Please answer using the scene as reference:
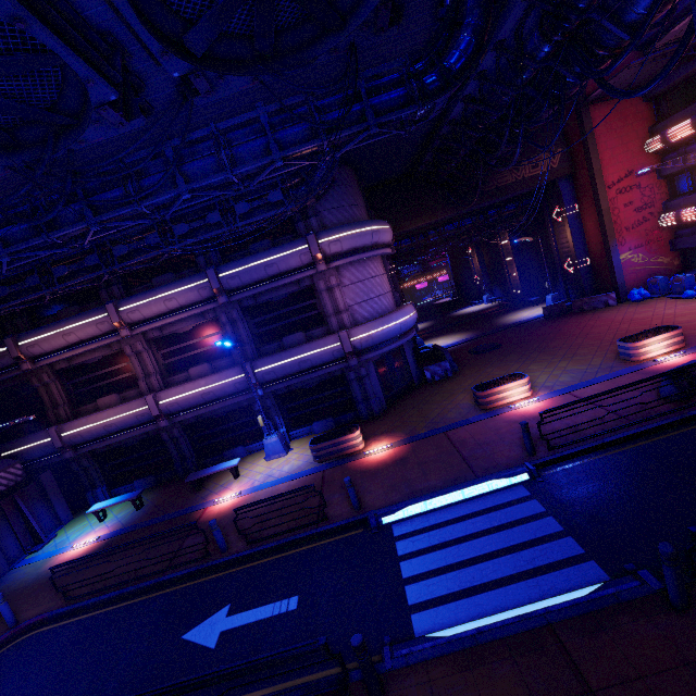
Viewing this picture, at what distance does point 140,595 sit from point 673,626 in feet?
41.4

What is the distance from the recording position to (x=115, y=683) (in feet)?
25.3

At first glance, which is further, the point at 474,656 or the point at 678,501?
the point at 678,501

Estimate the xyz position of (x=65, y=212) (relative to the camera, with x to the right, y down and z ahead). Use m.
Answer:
(-7.24, -3.47, 8.93)

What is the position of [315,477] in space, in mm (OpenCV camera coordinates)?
(-1242, 5033, 13477)

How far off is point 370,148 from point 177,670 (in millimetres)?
19986

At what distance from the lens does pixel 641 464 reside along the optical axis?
8.94 meters

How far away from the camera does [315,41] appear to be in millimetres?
7746

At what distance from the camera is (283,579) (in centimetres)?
912

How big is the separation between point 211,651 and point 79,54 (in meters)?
12.0

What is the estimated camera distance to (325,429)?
59.1 ft

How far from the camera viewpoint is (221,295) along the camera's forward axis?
16.1 metres

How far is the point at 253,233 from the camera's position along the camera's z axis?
1689 centimetres

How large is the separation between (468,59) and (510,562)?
1176 cm

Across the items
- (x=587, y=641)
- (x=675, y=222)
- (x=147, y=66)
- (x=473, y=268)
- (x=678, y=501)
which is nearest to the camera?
(x=587, y=641)

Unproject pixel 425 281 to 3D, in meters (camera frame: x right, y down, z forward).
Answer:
(16.56, -14.25, 74.12)

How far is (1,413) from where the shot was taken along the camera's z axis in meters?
18.0

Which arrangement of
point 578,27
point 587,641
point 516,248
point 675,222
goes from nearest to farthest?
1. point 587,641
2. point 578,27
3. point 675,222
4. point 516,248

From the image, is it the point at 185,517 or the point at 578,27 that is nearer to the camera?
the point at 578,27

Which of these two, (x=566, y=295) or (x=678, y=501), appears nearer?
(x=678, y=501)

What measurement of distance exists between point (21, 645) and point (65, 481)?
10.5 m

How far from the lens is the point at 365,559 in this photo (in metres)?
8.85

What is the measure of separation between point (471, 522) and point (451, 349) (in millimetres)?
18069
